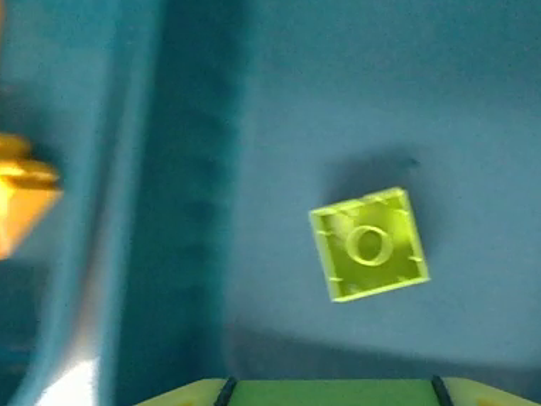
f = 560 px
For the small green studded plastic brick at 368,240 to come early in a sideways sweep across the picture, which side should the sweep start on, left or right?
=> right
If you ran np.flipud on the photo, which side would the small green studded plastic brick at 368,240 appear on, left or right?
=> right
